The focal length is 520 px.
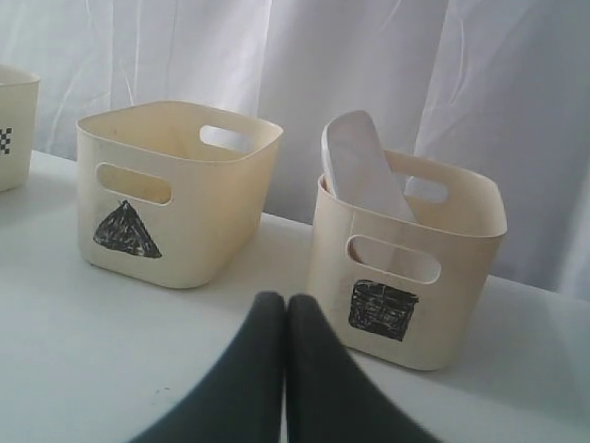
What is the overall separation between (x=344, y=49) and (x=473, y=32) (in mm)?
176

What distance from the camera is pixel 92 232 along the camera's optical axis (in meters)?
0.550

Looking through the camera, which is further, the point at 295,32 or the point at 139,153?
the point at 295,32

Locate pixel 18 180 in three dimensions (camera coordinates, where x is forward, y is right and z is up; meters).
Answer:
(0.699, -0.369, 0.054)

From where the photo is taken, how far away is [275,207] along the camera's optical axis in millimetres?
863

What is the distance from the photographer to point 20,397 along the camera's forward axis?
15.04 inches

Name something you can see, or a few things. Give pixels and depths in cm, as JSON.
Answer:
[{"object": "square bin", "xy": [404, 264], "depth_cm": 47.1}, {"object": "triangle bin", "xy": [174, 194], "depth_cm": 50.2}]

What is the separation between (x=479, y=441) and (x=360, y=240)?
0.180 meters

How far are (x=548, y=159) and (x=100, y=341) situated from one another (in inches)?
24.50

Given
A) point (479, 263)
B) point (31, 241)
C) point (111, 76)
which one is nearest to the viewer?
point (479, 263)

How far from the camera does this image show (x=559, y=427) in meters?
0.460

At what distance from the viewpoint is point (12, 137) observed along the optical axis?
65.3cm

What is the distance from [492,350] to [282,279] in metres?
0.232

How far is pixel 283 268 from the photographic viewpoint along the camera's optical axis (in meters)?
0.636

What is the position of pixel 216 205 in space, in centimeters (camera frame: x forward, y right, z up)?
(51.3, -7.7, 1.6)

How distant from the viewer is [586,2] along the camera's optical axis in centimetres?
66.4

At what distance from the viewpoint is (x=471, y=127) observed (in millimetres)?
748

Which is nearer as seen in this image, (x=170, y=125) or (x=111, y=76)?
(x=170, y=125)
